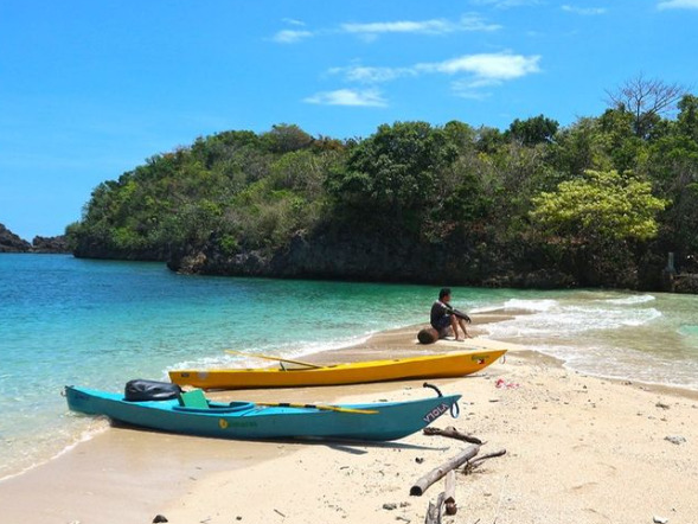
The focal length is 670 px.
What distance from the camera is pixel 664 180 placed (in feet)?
114

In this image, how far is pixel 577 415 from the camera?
7495 millimetres

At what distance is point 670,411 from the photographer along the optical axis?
7.70 metres

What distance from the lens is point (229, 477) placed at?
603cm

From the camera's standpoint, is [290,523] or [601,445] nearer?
[290,523]

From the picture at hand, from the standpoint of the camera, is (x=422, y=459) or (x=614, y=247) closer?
(x=422, y=459)

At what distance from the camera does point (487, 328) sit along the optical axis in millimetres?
16518

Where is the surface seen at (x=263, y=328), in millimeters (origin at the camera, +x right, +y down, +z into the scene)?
(-2084, 1653, 16948)

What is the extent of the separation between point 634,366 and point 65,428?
875cm

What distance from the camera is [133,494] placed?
224 inches

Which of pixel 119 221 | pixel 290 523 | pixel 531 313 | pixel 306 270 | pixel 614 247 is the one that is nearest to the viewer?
pixel 290 523

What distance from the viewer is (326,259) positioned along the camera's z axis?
41145mm

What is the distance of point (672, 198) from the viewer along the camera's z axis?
1336 inches

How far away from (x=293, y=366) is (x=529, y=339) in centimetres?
611

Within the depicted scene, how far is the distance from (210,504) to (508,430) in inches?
124

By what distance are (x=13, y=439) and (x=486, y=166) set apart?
115 feet

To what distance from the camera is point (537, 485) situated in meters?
5.30

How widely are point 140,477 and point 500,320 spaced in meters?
13.9

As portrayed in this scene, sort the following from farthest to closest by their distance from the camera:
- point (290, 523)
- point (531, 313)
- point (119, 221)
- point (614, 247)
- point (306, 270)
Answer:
point (119, 221) → point (306, 270) → point (614, 247) → point (531, 313) → point (290, 523)

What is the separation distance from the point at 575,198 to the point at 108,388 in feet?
92.7

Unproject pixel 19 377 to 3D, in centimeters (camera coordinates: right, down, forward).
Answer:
(-500, 176, 1082)

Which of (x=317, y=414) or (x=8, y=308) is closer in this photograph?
(x=317, y=414)

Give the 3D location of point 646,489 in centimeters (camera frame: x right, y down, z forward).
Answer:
(237, 181, 518)
